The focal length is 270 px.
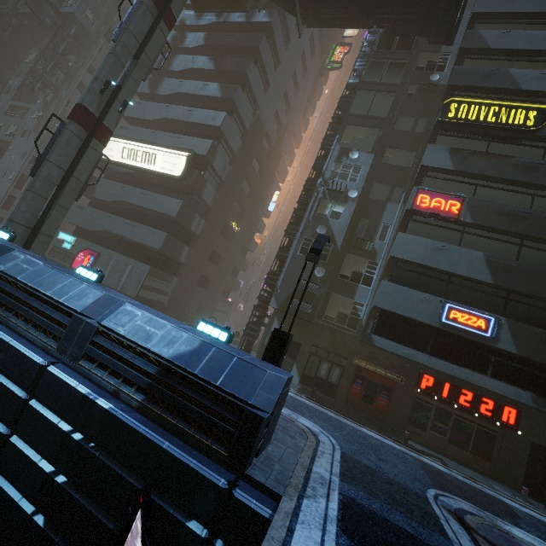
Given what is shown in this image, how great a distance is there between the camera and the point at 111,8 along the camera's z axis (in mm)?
38719

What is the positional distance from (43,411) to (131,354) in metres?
2.56

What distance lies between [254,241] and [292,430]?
30077 mm

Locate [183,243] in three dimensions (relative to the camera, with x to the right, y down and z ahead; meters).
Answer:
(-8.23, -2.72, 25.20)

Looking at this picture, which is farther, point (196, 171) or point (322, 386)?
point (196, 171)

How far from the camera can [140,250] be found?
78.8ft

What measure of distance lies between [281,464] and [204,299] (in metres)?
25.0

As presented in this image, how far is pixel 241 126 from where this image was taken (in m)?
27.5

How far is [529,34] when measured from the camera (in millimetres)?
16828

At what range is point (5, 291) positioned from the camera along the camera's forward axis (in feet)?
31.2

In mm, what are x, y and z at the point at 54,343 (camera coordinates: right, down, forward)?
(-6525, 2099, 8141)

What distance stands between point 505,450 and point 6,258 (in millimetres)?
24385

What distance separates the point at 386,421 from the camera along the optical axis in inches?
623

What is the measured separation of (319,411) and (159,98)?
31.6 metres

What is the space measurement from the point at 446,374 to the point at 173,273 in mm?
22018

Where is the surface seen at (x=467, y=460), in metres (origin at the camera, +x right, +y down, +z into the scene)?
(10.48, 10.11, 14.74)

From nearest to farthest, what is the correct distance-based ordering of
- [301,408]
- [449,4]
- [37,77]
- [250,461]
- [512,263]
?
[250,461] → [301,408] → [512,263] → [449,4] → [37,77]

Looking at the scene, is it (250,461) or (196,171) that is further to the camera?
(196,171)

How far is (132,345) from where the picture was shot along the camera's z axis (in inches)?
294

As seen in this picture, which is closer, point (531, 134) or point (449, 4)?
point (531, 134)

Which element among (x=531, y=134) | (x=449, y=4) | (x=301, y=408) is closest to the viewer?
(x=301, y=408)

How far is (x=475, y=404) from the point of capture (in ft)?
48.5

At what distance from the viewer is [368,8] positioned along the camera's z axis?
19484 mm
